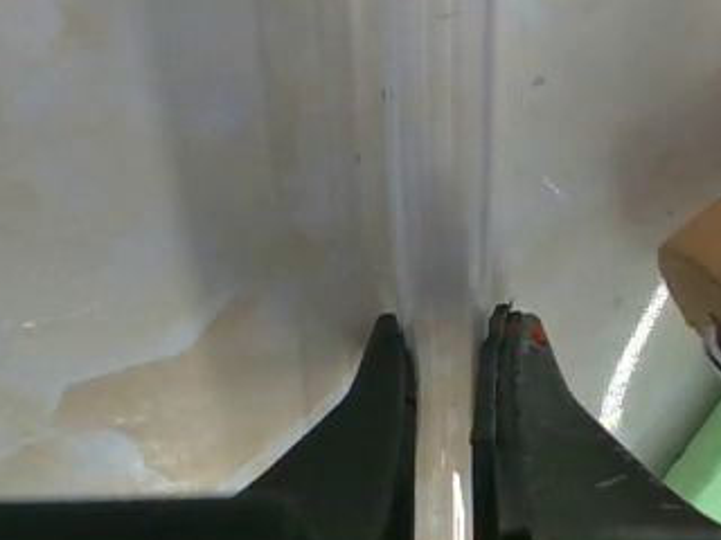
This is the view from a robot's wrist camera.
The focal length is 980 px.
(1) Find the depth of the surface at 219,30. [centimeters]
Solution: 12.0 centimeters
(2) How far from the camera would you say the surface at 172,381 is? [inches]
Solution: 5.7 inches
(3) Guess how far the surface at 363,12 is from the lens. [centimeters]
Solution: 12.4 centimeters
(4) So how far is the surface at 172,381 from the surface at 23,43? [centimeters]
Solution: 5.3 centimeters
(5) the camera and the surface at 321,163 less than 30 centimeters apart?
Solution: yes
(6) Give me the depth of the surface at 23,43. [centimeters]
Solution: 11.4 centimeters
